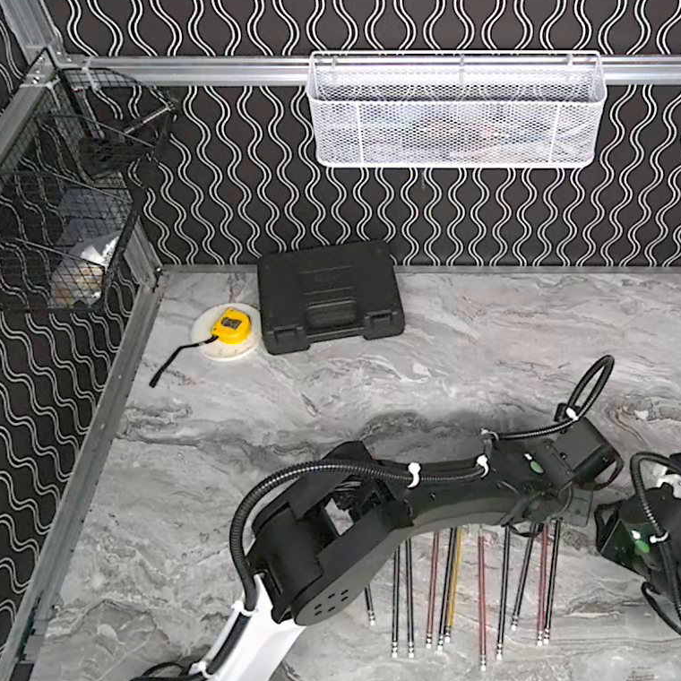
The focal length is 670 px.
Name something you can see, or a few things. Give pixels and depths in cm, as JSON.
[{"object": "dark blue pencil", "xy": [448, 572], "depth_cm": 87.9}, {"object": "red pencil pair", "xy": [546, 538], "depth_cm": 91.2}, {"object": "blue pencil blue cap", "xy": [506, 554], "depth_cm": 89.7}, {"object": "red pencil pink cap", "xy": [436, 538], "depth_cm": 91.0}, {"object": "black pencil purple cap", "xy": [553, 531], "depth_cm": 91.7}, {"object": "black plastic tool case", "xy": [306, 295], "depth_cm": 111.8}]
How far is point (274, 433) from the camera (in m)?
1.02
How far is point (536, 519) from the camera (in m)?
0.70
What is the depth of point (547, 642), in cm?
82.5
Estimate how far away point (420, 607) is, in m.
0.86
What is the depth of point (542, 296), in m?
1.20
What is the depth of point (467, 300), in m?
1.19
